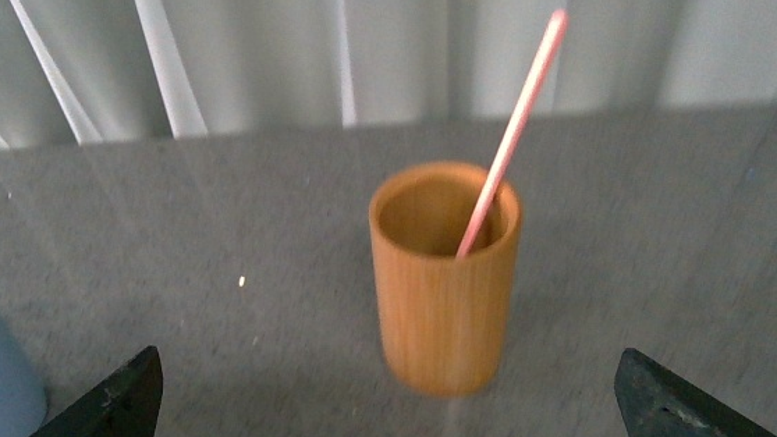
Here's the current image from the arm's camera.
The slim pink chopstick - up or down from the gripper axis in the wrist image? Up
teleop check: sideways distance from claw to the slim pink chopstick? Right: 9.7 centimetres
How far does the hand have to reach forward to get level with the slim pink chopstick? 19.7 centimetres
